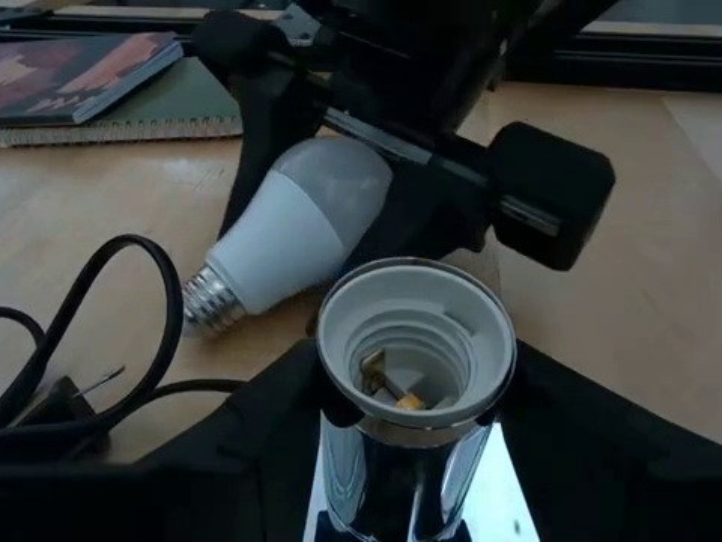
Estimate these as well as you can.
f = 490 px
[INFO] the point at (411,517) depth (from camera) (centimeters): 10.9
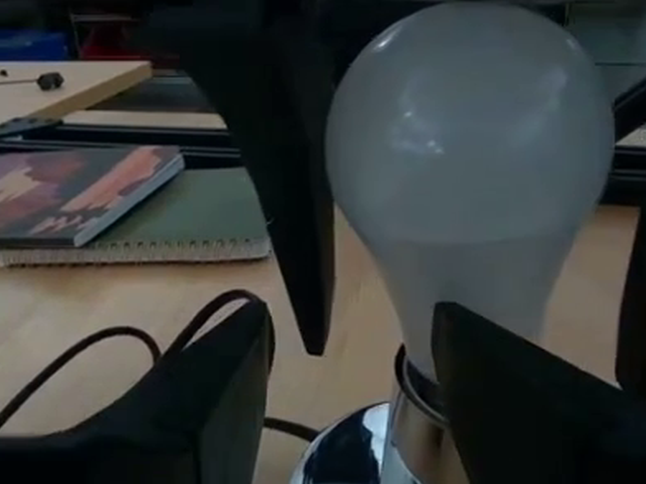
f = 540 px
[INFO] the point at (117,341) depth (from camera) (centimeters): 26.6
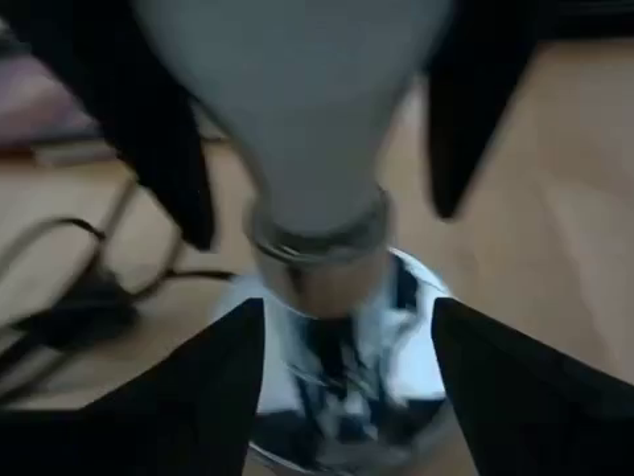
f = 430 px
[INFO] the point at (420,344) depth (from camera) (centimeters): 16.6
